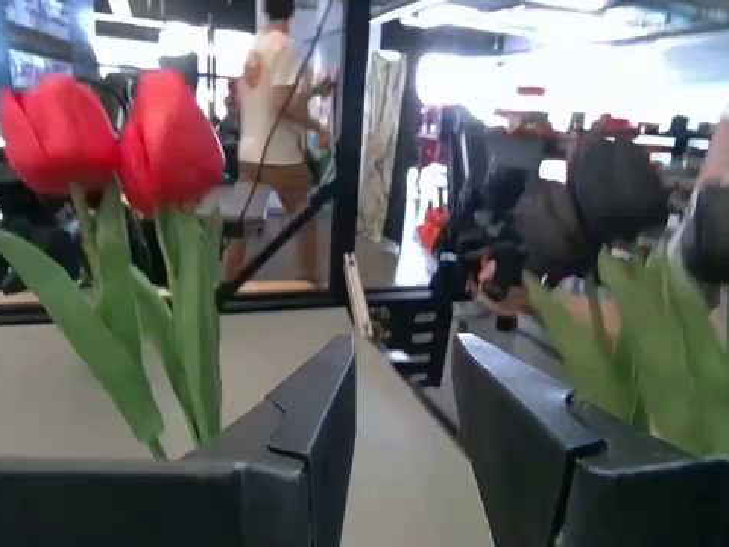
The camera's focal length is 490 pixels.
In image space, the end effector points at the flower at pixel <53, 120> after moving up.
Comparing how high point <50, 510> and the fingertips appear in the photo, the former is lower.
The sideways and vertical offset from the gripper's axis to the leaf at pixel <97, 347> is 11.3 centimeters left and 3.6 centimeters down.
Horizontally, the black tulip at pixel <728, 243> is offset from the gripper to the right.
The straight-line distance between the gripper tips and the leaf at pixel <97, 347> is 14.0 centimeters.
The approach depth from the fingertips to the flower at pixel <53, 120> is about 10.0 centimeters.
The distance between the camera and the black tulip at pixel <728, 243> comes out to 20.5 centimeters.
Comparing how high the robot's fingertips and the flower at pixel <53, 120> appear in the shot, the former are lower.
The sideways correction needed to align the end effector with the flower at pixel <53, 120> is 12.8 centimeters left.
